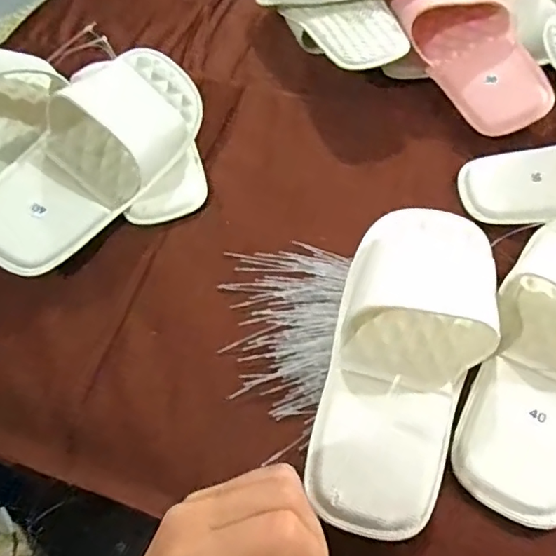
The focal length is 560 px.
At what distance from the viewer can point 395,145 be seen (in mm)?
516

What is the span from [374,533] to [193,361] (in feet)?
0.541

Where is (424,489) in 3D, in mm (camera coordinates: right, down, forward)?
(89, 128, 338)

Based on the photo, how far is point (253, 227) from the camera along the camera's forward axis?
47.8 cm

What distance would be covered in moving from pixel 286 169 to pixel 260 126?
6.2 cm

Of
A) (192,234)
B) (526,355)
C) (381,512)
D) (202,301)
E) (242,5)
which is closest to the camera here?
(381,512)

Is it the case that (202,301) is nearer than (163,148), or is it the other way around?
(202,301)

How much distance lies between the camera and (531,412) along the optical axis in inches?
13.84

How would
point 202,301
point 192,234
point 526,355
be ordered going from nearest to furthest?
point 526,355 → point 202,301 → point 192,234

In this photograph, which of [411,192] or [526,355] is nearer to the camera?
[526,355]

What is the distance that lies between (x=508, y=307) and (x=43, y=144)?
387 millimetres

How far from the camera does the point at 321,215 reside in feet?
1.589

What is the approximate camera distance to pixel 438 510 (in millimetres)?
336

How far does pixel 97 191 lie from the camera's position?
0.471m

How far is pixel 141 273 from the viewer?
452mm

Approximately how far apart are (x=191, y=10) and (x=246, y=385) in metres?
0.496

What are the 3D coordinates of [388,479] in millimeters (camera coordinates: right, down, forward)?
(68, 123, 341)

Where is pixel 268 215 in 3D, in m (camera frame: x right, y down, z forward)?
(-0.008, -0.054, 0.485)

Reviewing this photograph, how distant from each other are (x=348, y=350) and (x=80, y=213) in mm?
244

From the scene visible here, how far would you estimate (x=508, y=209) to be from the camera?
1.517ft

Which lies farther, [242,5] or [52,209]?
[242,5]

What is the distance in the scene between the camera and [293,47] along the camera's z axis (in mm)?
608

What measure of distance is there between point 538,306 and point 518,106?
20.7cm
